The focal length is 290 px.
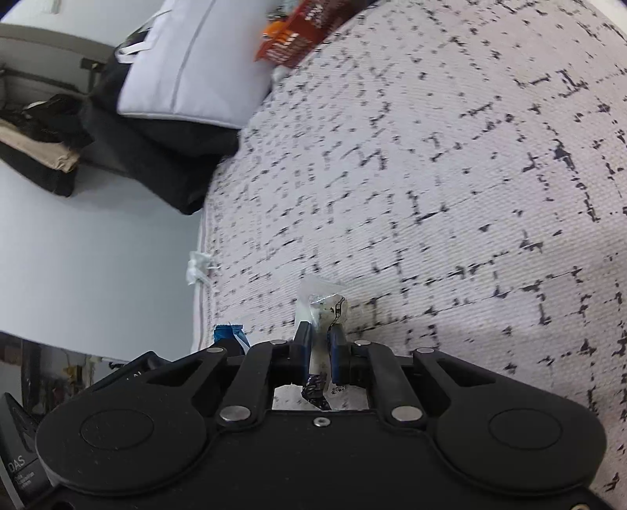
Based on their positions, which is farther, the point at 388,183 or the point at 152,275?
the point at 152,275

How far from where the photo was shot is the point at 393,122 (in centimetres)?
21.6

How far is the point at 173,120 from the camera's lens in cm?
42.9

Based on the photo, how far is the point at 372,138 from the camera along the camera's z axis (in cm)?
23.3

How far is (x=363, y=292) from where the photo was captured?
211 millimetres

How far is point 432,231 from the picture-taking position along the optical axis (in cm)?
17.3

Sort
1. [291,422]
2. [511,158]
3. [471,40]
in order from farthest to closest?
[471,40] → [511,158] → [291,422]

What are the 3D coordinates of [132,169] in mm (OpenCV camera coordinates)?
(-383, -180, 484)

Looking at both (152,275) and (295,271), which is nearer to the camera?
(295,271)

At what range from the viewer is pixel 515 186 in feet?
0.437

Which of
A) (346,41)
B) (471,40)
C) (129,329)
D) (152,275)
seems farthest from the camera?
(152,275)

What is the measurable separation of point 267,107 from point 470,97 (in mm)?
316

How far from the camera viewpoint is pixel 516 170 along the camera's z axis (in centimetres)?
13.4

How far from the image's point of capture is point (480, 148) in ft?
0.502

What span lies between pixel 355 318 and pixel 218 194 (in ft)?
1.255

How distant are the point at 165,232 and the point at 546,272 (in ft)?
5.089

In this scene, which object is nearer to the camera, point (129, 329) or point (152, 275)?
point (129, 329)

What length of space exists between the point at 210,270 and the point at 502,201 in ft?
1.451

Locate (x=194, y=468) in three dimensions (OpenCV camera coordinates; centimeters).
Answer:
(-2.2, 3.7, 3.8)

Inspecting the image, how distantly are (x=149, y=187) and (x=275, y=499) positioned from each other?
24.83 inches

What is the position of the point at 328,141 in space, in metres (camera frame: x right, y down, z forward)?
(0.008, -0.118, 0.280)

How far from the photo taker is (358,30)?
27.1 cm

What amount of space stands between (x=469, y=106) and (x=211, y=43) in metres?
0.459
